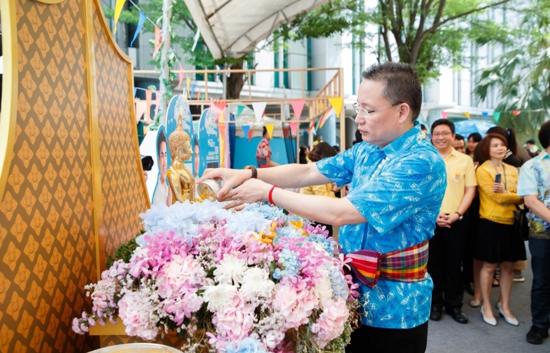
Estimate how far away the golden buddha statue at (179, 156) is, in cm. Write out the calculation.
Edge pixels: (179, 114), (187, 200)
True span ≈ 36.0 cm
Span in the image = √((187 - 179)² + (200 - 114)²) = 86 px
Focal length ≈ 430 px
Depth = focal length · true span / span in the image = 430 · 36.0 / 86 = 180.0 cm
